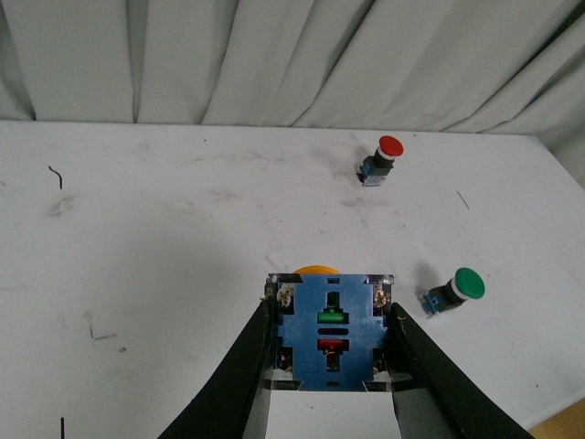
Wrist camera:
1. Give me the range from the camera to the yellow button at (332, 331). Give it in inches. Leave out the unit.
3.7
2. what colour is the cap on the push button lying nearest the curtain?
The cap on that button is red.
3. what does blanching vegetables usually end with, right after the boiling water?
A plunge into ice water
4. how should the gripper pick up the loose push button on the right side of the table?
Close the fingers gently around its dark body and avoid pressing on the cap.
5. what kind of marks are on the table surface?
Dark scuffs and short black lines
